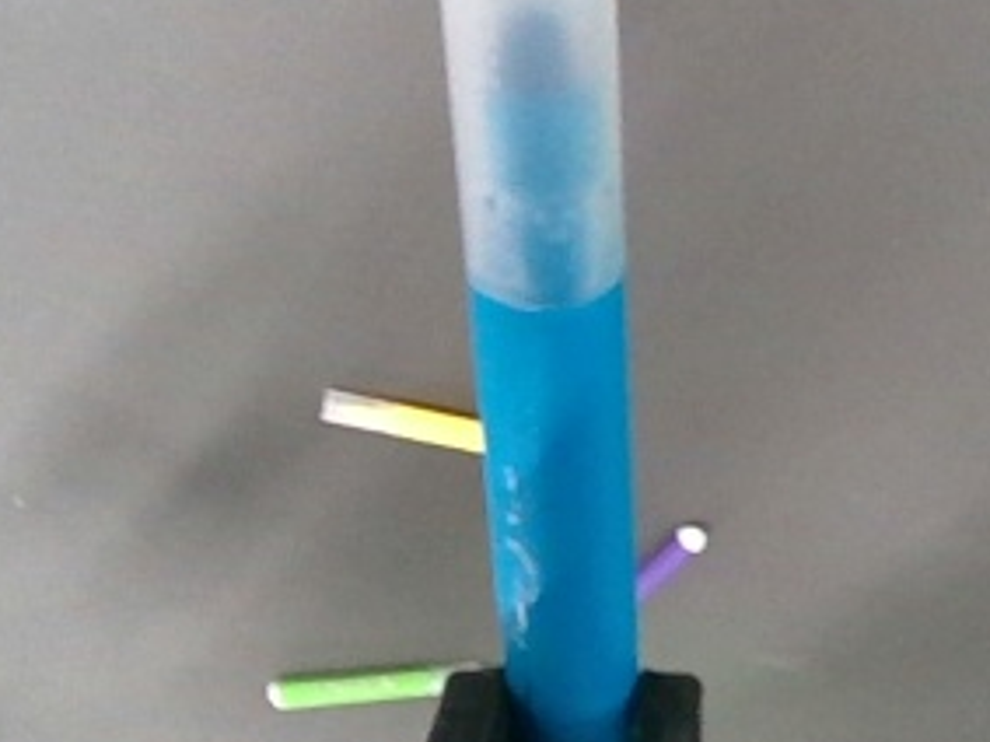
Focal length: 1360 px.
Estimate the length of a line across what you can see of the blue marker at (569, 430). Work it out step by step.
Real size ~ 1.4 cm
Edges: (488, 436), (628, 426)
Size in pixels = sqrt((628 - 488)**2 + (436 - 426)**2) = 140 px
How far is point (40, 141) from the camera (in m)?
0.554
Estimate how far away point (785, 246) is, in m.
0.614
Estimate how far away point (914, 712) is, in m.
0.916
